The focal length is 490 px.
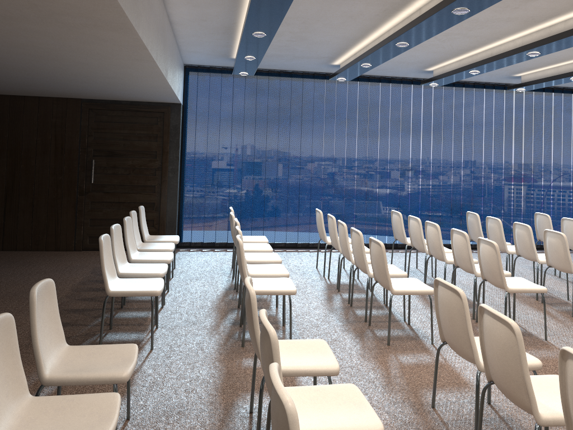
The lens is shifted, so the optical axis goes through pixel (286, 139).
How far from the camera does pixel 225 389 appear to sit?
341cm

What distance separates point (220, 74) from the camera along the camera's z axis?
28.1 feet

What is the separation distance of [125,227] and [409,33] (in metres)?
3.62

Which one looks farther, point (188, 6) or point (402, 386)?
point (188, 6)

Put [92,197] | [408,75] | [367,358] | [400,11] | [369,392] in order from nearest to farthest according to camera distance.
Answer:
1. [369,392]
2. [367,358]
3. [400,11]
4. [92,197]
5. [408,75]

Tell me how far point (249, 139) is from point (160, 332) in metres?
4.50

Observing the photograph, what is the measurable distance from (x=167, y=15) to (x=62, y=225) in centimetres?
436

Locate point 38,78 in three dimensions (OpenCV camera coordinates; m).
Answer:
(-2.93, -0.72, 5.79)

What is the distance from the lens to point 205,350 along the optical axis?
4.09 metres

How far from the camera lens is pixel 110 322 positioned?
4488mm

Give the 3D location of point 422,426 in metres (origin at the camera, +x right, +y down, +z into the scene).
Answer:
(0.84, 1.77, 3.03)

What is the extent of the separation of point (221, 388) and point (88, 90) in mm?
4762

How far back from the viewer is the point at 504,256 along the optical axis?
342 inches

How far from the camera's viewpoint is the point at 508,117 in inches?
367

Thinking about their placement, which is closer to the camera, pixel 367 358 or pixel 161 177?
pixel 367 358

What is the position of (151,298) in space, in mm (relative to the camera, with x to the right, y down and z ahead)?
(-1126, 1334, 4105)

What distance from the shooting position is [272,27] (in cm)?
490

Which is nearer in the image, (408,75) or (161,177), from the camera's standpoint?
(161,177)

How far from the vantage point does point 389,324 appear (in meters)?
4.34

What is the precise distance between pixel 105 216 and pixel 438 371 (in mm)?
5876

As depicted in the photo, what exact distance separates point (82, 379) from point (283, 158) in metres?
6.28

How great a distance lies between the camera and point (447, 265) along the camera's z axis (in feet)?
25.4

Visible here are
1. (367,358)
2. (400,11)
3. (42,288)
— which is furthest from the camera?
(400,11)
